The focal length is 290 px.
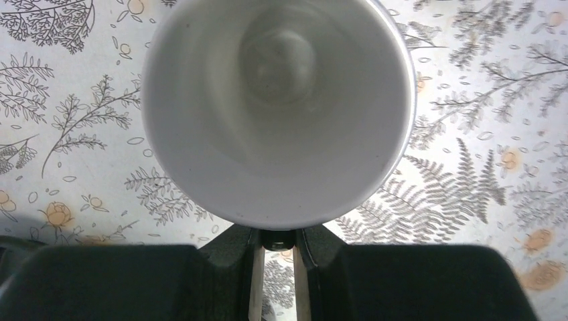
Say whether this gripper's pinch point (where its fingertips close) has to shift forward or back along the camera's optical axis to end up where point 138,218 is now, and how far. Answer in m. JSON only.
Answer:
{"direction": "forward", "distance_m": 0.062}

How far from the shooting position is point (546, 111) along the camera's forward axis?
0.203 m

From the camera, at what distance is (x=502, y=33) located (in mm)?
186

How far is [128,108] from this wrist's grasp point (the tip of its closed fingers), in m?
0.121

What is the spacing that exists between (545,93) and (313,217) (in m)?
0.218

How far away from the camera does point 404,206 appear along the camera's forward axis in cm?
22.0

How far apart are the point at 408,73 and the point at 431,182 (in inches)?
6.50

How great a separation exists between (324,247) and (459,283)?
0.169 ft

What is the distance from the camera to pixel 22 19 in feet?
0.556

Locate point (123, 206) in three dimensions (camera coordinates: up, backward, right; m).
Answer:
(-0.031, -0.207, -0.117)

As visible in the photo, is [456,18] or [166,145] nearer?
[166,145]

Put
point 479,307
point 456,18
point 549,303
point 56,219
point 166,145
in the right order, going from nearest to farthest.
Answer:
point 479,307, point 166,145, point 456,18, point 56,219, point 549,303

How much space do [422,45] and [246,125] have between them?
5.70 inches

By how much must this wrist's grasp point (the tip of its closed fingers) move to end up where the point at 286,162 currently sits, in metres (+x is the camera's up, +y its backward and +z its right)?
(0.019, 0.051, 0.002)

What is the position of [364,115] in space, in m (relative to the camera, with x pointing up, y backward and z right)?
(0.015, -0.089, 0.024)

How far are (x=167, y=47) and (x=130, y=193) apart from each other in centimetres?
16.3

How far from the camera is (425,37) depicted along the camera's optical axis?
18.4cm

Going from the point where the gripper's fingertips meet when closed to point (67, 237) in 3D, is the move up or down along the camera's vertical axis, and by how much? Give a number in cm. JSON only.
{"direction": "down", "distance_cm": 3.6}

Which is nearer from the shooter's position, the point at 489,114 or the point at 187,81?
the point at 187,81

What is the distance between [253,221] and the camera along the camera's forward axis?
0.280 ft

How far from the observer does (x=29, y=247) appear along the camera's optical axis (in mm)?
191

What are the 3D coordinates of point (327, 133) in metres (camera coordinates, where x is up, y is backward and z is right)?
(0.010, -0.099, 0.015)

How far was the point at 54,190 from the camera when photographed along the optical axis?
0.660 feet

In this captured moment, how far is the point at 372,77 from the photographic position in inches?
3.34

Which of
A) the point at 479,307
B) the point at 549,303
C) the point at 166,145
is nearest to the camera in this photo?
the point at 479,307

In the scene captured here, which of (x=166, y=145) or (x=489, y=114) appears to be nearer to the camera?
(x=166, y=145)
